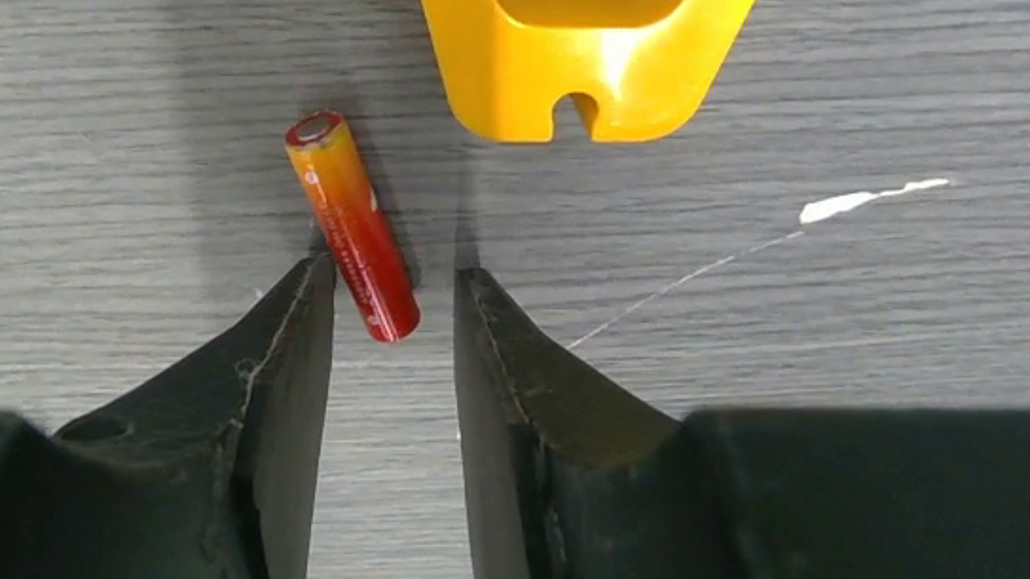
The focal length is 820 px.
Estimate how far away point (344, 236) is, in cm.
13.7
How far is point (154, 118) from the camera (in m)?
0.135
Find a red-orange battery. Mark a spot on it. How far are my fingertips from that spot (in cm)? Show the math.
Where the fingertips would meet: at (389, 280), depth ≈ 14.9 cm
Red-orange battery: at (321, 147), depth ≈ 12.9 cm
Forward = object depth - fingertip depth = 12.9 - 14.9 = -2.0 cm
Right of the fingertips ≈ -1.0 cm
Down from the fingertips ≈ -2.3 cm
Straight-line distance = √(forward² + right² + down²) = √((-2.0)² + (-1.0)² + (-2.3)²) = 3.2 cm
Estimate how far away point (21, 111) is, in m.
0.133
